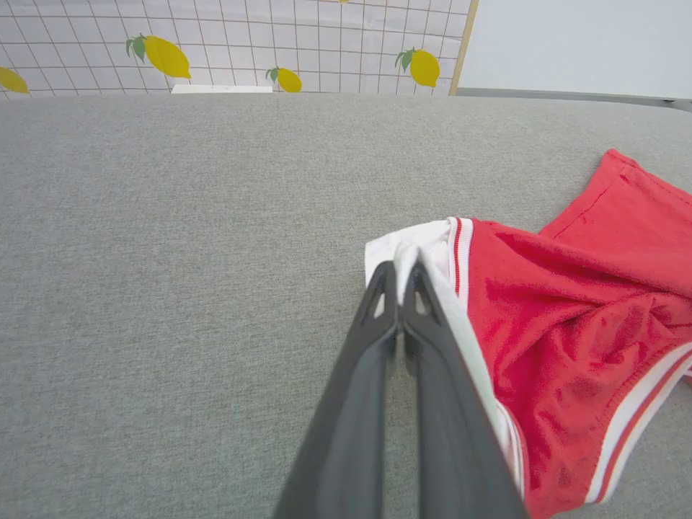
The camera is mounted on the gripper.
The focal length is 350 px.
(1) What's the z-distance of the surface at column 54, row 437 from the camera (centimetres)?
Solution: 17.1cm.
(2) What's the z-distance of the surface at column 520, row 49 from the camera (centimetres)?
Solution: 100.6cm.
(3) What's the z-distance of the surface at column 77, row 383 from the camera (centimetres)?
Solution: 18.5cm.
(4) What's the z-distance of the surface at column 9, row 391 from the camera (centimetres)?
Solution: 18.2cm.
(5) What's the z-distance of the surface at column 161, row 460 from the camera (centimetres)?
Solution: 16.7cm.
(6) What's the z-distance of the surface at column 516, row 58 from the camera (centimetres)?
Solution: 103.0cm.
